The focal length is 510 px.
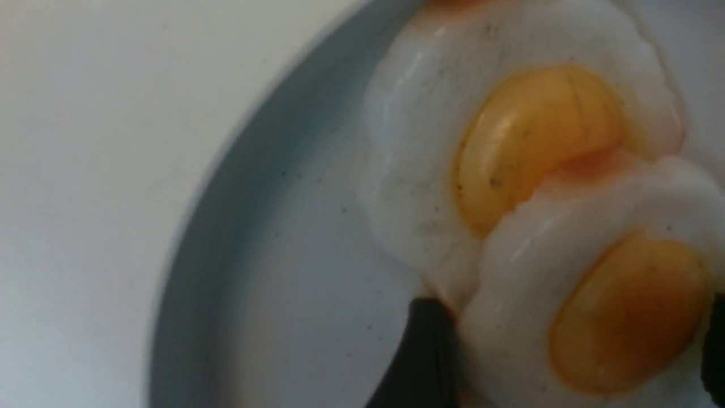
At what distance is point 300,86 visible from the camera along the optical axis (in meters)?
0.100

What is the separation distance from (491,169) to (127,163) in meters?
0.072

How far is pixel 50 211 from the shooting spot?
0.101 m

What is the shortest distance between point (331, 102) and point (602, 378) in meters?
0.079

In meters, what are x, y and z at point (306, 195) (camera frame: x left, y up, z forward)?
(0.014, 0.004, 0.105)

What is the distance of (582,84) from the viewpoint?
0.346 ft

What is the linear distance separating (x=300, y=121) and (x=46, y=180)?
5.0 cm

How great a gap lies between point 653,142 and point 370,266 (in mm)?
68

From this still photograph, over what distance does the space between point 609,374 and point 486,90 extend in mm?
64

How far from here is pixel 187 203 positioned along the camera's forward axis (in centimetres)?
10.6

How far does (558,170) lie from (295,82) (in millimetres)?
55

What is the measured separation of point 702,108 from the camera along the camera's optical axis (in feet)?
0.391

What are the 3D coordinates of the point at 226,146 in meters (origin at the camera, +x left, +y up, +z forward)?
(0.029, 0.013, 0.102)

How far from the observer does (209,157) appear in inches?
4.12

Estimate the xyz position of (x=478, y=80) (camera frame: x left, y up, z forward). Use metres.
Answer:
(-0.021, 0.026, 0.101)

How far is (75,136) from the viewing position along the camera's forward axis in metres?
0.099

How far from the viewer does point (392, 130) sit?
0.100 metres

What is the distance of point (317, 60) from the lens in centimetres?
9.9
